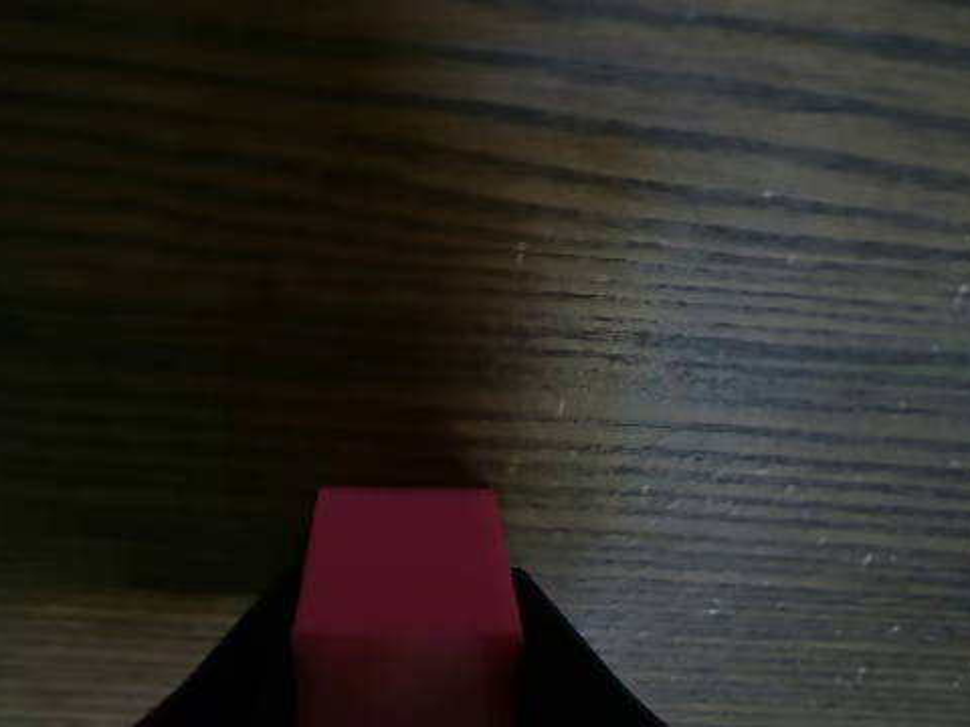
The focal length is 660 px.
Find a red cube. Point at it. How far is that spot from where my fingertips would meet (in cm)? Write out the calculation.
Where the fingertips would meet: at (399, 607), depth ≈ 9.6 cm
Red cube: at (405, 637), depth ≈ 7.2 cm
Forward = object depth − fingertip depth = 7.2 − 9.6 = -2.4 cm
Right of the fingertips ≈ 0.1 cm
Down from the fingertips ≈ -0.6 cm
Distance = √(forward² + right² + down²) = √((-2.4)² + 0.1² + (-0.6)²) = 2.5 cm
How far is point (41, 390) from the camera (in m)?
0.089
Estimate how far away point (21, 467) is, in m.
0.093
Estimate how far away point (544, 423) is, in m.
0.093
